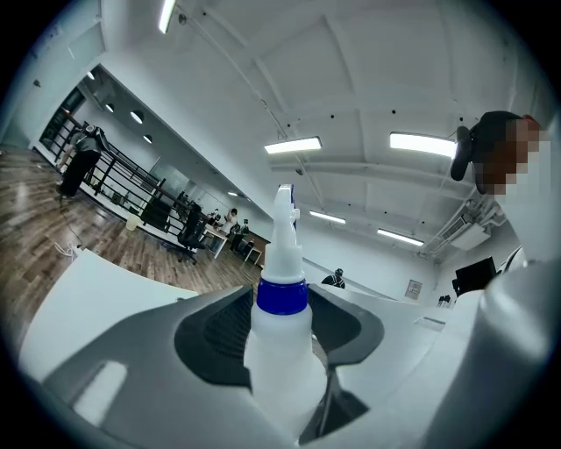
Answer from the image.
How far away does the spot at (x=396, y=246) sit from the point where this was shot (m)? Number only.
3.36
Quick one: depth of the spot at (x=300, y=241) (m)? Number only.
5.21
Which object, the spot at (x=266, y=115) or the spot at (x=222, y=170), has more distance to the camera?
spot at (x=222, y=170)
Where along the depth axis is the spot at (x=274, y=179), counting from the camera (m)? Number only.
4.34
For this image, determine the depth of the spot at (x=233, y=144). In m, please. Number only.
3.01
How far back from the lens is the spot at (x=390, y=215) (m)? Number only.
2.97
